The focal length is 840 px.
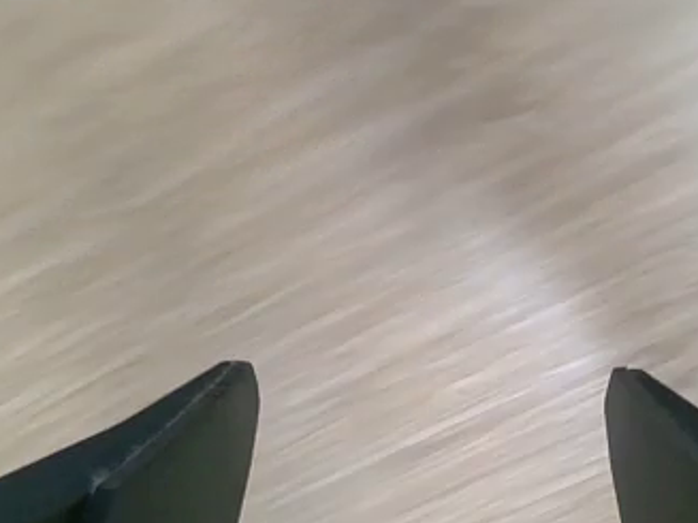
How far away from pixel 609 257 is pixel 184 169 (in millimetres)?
152

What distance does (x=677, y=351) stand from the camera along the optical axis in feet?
0.911

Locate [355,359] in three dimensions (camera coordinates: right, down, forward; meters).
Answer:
(0.003, 0.036, 0.308)

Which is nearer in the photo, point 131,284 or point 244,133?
point 244,133

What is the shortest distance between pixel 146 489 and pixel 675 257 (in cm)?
21.9

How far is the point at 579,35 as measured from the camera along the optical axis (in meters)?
0.261

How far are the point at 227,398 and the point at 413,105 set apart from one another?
0.169 meters

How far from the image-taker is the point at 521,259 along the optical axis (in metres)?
0.283

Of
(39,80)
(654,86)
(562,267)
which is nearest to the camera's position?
(654,86)

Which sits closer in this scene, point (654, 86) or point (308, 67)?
point (654, 86)

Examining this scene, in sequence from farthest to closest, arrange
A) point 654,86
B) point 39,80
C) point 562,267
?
point 39,80 > point 562,267 > point 654,86

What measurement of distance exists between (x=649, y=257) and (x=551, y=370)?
0.173ft

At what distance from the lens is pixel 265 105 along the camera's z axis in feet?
0.959

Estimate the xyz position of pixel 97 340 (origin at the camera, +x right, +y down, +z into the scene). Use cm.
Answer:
(-9.6, 3.1, 33.2)

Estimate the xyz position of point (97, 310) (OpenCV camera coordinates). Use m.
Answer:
(-0.095, 0.019, 0.329)

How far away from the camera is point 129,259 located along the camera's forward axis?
0.320 m

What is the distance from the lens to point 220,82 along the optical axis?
0.294m

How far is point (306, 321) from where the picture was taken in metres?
0.309

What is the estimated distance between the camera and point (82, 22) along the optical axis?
301 millimetres

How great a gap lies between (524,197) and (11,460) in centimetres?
23.6

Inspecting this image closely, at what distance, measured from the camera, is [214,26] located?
290mm

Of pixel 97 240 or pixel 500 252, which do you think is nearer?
pixel 500 252
